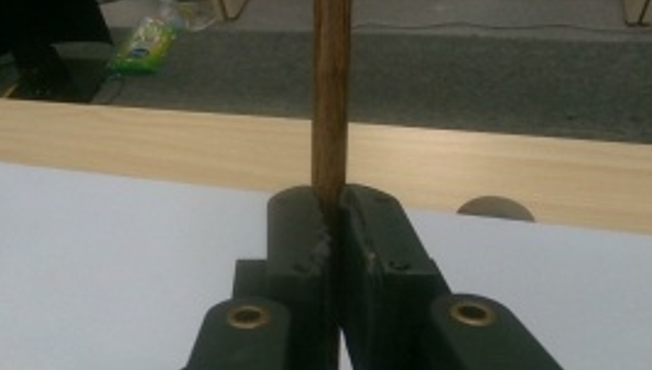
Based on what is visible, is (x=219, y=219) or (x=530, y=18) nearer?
(x=219, y=219)

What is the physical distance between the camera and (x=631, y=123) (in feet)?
4.245

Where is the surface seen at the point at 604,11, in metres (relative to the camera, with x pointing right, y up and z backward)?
(0.791, 0.499, -1.604)

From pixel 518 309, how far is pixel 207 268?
0.585 feet

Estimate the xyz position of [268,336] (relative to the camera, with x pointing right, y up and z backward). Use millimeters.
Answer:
(-7, -19, -66)

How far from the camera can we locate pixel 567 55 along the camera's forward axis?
148.8cm

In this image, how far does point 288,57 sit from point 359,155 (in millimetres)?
1278

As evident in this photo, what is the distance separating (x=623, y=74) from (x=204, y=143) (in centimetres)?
131.3

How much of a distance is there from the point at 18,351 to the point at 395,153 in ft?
0.927

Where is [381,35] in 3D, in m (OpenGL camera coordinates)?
(0.161, 0.453, -1.643)

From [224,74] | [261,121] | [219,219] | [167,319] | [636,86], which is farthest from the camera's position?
[224,74]

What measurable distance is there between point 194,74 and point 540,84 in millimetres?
973

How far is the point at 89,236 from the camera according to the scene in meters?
0.351

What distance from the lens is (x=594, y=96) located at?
136.5 centimetres

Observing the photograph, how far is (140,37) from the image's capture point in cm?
174.3

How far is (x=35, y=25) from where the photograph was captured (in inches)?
56.97

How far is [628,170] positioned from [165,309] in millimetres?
311

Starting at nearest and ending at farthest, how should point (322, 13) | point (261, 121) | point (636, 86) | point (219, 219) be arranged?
point (322, 13), point (219, 219), point (261, 121), point (636, 86)

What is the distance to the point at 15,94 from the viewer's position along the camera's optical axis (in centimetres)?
160.4

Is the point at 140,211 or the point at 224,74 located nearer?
the point at 140,211

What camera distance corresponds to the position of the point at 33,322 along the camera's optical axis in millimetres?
311

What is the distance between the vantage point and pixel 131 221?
1.166 feet

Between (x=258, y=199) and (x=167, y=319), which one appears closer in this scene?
(x=167, y=319)
